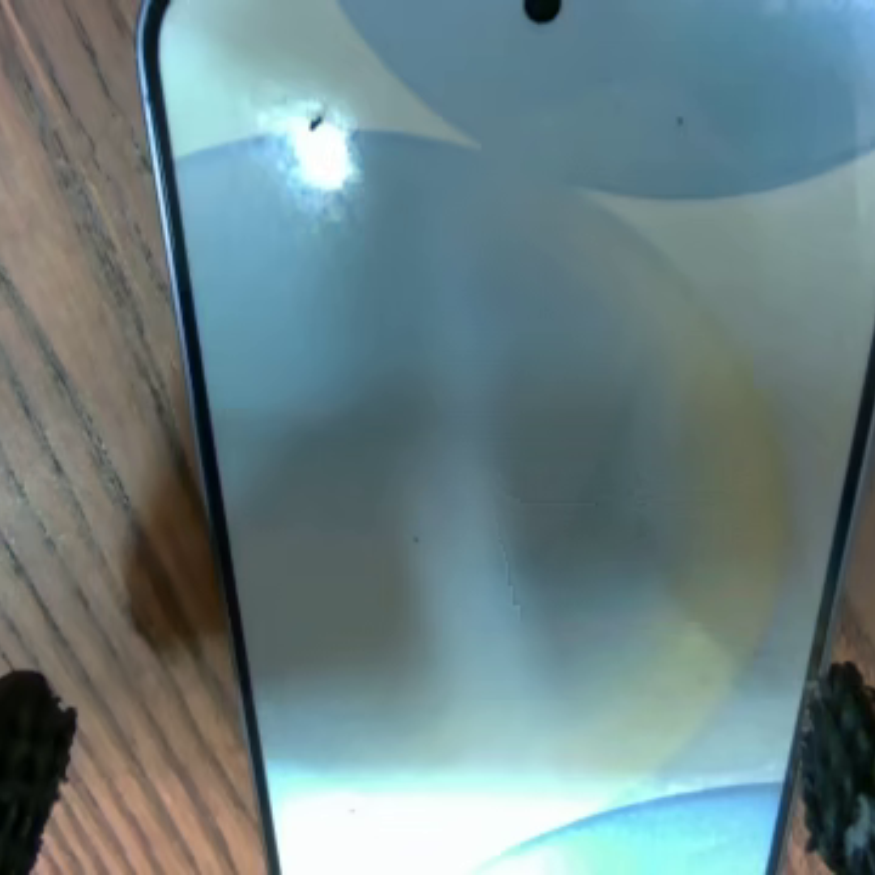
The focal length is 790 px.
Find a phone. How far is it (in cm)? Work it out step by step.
Location: (543, 438)
Edges: (200, 437), (871, 437)
Span in pixels = 871 − 200 = 671 px
True span ≈ 7.4 cm
Distance = focal length × true span / span in pixels = 790 × 7.4 / 671 = 8.7 cm
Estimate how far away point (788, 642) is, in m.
0.10
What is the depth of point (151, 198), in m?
0.09
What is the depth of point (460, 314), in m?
0.08
